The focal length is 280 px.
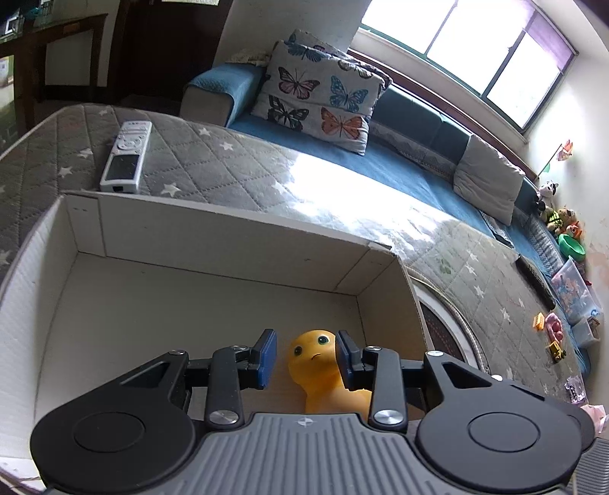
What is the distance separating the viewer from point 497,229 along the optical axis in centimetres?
156.7

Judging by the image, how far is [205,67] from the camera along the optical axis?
4.729 ft

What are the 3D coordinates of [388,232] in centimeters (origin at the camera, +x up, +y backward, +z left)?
(4.9, -38.4, -11.5)

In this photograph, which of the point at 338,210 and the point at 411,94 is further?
the point at 411,94

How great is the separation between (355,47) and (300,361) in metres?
2.396

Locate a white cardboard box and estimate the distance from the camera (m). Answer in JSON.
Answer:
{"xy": [213, 236], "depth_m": 0.199}

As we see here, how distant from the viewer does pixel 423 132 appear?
1.553m

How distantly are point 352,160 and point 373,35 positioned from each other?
139.8cm

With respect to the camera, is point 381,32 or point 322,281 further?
point 381,32

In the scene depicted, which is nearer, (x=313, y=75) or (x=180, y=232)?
(x=180, y=232)

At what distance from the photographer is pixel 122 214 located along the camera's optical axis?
168mm

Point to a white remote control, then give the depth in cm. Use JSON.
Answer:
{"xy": [125, 156], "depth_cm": 26.9}

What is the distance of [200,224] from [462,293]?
0.360 meters

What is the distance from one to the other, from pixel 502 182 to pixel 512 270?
5.094 ft

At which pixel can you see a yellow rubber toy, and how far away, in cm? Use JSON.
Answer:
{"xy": [316, 361], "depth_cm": 17.1}

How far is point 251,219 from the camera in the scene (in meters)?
0.193

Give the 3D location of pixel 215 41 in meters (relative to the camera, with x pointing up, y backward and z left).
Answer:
(1.429, -1.289, 0.575)

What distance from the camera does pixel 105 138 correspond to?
297 millimetres

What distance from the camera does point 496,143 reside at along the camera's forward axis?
1.827 meters

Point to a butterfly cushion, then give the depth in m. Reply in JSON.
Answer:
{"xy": [319, 99], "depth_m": 1.240}

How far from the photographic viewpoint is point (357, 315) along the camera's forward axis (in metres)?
0.267
